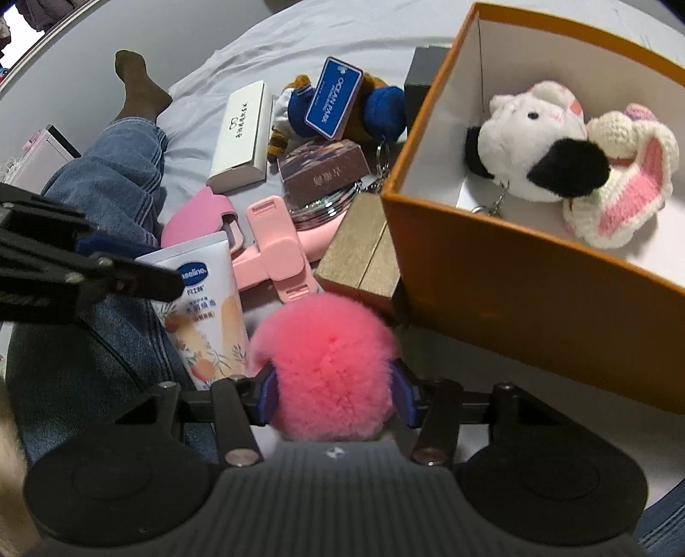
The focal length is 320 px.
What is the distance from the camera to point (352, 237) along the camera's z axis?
0.539 feet

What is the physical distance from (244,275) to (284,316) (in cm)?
8.4

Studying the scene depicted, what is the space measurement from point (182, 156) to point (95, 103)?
109.5 cm

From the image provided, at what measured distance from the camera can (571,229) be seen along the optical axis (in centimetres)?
16.7

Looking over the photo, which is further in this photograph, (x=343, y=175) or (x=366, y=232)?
(x=343, y=175)

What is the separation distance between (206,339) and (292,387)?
6.9 centimetres

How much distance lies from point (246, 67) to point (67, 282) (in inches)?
20.02

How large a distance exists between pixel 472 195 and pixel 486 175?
21 millimetres

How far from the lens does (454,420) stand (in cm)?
7.3

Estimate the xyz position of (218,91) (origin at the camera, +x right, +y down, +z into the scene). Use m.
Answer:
(-0.195, -0.317, 0.420)

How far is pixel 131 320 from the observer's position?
0.596 feet

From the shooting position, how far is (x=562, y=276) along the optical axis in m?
0.076

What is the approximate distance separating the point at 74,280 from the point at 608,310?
0.185 metres

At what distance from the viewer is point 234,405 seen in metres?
0.081

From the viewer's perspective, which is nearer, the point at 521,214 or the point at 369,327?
the point at 369,327

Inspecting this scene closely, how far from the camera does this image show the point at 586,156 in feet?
0.406

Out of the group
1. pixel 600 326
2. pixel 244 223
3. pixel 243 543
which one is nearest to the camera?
pixel 243 543

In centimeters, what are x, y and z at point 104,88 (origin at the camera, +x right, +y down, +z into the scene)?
(-96.4, -81.7, 84.2)

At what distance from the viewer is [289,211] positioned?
21.7 centimetres

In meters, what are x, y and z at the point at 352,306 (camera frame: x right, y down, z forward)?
(0.006, 0.009, 0.149)

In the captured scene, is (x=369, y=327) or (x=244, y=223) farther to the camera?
(x=244, y=223)

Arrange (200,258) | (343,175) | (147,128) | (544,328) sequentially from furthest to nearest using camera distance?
(147,128)
(343,175)
(200,258)
(544,328)

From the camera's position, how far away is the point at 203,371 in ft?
0.541
